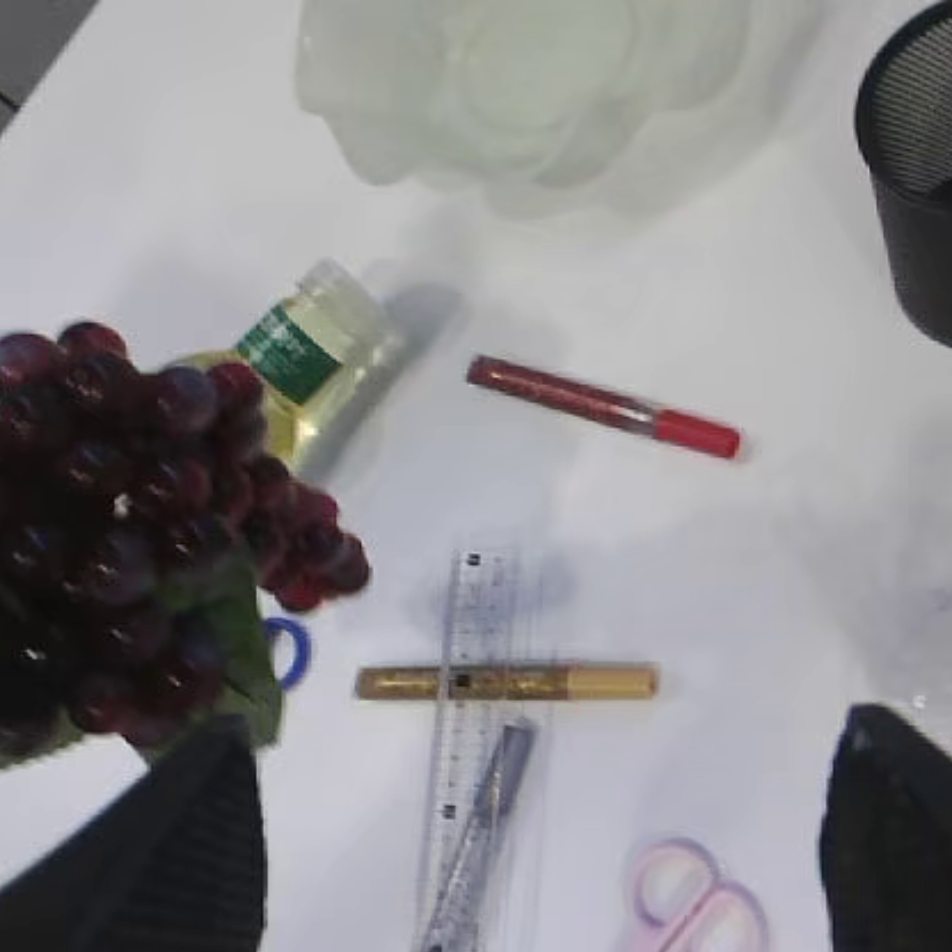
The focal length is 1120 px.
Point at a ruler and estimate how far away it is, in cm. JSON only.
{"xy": [484, 573], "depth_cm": 47.3}
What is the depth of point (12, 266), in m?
0.68
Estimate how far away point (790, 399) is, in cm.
44.6
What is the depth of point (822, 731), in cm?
40.1
